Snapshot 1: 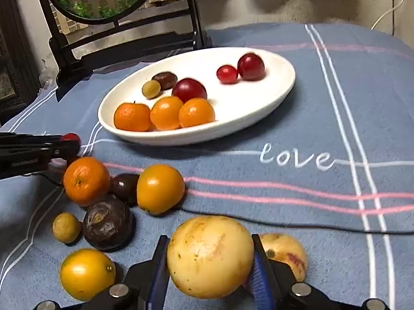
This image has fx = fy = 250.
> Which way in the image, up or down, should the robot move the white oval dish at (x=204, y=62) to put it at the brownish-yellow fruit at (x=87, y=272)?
down
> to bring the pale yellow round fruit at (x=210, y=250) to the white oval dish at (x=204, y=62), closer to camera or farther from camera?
farther
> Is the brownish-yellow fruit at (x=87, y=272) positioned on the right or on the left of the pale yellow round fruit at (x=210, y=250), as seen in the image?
left
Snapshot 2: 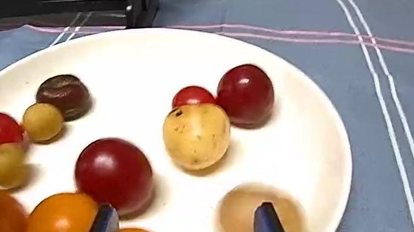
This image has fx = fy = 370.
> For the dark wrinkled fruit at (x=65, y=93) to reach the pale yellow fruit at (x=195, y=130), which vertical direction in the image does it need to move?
down
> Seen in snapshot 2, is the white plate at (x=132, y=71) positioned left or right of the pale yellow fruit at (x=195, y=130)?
left
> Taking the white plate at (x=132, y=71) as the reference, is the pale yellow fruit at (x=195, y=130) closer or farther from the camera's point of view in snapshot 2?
closer
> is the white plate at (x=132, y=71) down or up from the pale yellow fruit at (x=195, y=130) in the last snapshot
up
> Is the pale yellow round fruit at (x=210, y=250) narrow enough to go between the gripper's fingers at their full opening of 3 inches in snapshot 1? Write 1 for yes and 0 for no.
1
